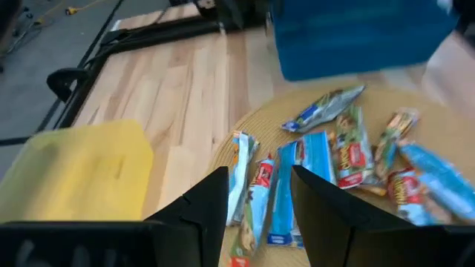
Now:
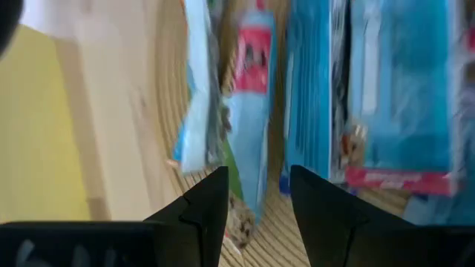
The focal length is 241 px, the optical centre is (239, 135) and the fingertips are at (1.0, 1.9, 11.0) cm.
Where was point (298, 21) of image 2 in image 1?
[283, 165]
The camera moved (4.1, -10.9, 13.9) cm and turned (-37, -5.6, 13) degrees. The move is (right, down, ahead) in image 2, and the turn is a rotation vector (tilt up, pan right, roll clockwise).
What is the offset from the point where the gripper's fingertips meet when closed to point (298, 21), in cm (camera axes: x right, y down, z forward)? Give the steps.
In image 1: (283, 165)
Lens distortion: small
Corrected for the turn = (283, 165) rotated by (37, 5.6, -13) degrees = (304, -21)
Parallax in y = -21 - 21 = -42 px
Pixels from centre = -21 - 135 = -156 px
Depth = (focal length · move down - pixels from centre · move ahead) / parallax = (241 · (-10.9) - (-156) · 13.9) / (-42) = (-2626.9 - (-2168.4)) / (-42) = -458.5 / (-42) = 10.9 cm
Right of the camera = (x - centre x) · depth / focal length = (298 - 239) · 10.9 / 241 = 2.7 cm
Down from the camera = (y - centre y) · depth / focal length = (21 - 135) · 10.9 / 241 = -5.2 cm
Offset = (right, down, depth) - fingertips = (2.7, -5.2, 10.9) - (1.0, 1.9, 11.0) = (1.7, -7.1, -0.1) cm
Between the fingers? no
